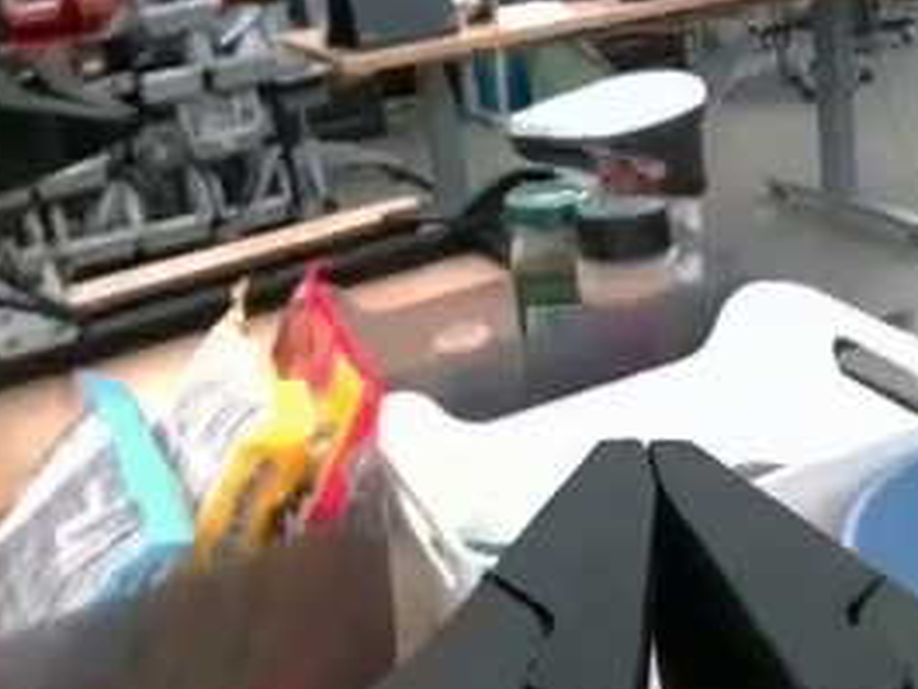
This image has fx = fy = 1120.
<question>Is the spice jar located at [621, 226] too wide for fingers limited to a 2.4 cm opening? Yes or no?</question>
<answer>Yes.</answer>
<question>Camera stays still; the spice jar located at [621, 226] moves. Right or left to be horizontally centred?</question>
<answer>Left.</answer>
